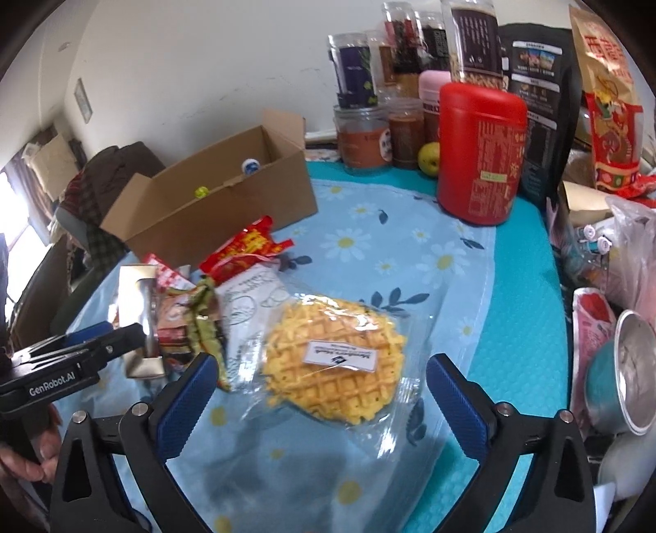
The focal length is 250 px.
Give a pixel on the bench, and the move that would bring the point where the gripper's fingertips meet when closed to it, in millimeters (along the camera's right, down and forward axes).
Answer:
(512, 295), offset (162, -23, 44)

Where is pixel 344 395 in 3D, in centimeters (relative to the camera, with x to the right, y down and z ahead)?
(1.3, 6.8, 13.7)

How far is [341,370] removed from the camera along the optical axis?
140 millimetres

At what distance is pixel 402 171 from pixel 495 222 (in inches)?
7.16

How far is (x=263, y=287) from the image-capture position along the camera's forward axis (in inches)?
7.19

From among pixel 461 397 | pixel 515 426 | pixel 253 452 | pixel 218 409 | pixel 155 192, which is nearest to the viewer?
pixel 515 426

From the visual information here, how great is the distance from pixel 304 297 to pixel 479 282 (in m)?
0.143

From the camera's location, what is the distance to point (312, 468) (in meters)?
0.128

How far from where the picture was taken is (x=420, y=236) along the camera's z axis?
0.816 ft

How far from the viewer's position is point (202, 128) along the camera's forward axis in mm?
710

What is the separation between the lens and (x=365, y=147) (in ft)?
1.080

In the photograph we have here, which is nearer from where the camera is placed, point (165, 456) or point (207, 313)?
point (165, 456)

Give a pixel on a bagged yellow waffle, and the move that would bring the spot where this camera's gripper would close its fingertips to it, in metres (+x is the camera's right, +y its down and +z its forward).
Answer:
[334,361], offset (0.005, 0.008, 0.005)

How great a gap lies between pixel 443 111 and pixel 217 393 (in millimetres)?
336

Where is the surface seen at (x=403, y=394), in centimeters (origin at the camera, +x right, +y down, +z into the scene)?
(5.3, 7.5, 14.8)

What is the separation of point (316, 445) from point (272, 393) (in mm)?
46

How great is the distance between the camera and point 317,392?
0.139m

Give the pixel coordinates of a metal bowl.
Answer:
(627, 369)

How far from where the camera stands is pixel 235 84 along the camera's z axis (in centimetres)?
52.5

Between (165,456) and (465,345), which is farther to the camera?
(465,345)
